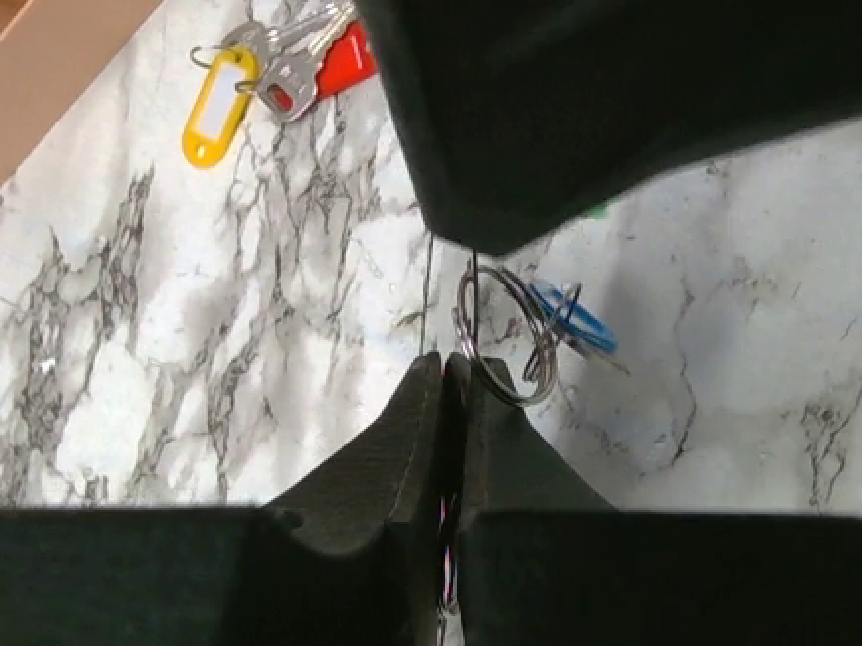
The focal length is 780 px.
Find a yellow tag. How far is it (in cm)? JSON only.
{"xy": [218, 111], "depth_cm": 29.8}
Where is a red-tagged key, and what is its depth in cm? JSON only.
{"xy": [348, 60], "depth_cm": 28.1}
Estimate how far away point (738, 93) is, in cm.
6.7
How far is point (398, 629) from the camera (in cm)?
6.5
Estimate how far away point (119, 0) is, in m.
0.311
